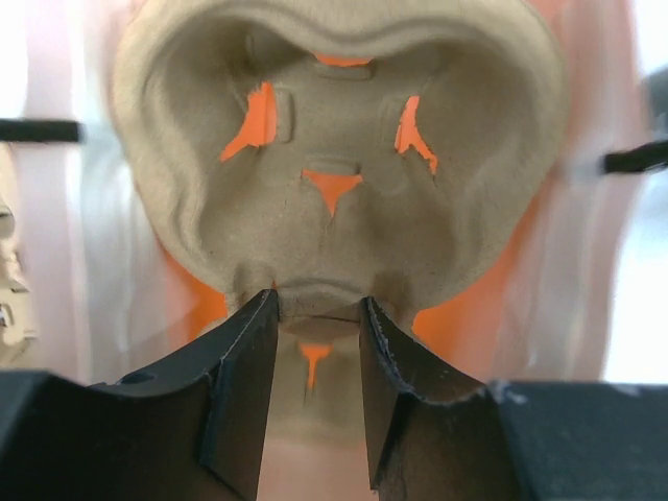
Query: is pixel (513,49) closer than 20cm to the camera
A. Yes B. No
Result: A
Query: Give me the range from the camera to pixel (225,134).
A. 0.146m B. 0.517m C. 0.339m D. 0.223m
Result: A
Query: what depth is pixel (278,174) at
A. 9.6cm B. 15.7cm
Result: B
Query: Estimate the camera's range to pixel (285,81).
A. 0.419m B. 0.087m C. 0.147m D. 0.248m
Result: C
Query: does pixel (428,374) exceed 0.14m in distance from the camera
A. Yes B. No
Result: B
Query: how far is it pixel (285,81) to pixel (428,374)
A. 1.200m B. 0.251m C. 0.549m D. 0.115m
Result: D
